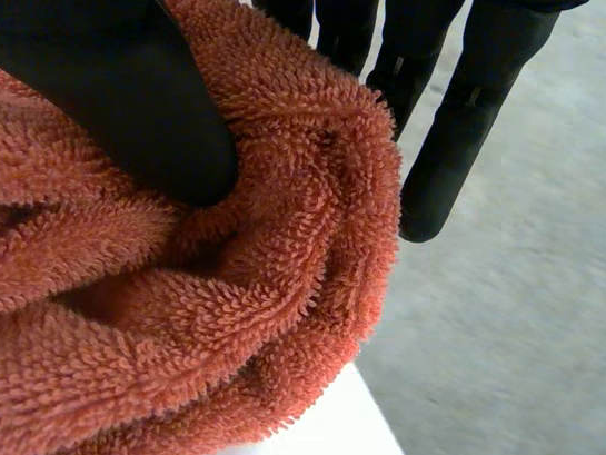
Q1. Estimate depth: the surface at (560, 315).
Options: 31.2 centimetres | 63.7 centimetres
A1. 63.7 centimetres

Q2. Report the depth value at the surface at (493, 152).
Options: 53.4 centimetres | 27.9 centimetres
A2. 53.4 centimetres

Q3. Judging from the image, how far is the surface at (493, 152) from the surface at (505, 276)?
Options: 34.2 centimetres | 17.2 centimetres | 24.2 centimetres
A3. 17.2 centimetres

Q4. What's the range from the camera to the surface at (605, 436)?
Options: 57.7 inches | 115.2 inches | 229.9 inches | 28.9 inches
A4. 28.9 inches

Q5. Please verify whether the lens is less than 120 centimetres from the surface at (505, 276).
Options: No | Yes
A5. Yes

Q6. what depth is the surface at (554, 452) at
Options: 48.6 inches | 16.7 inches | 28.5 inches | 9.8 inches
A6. 28.5 inches

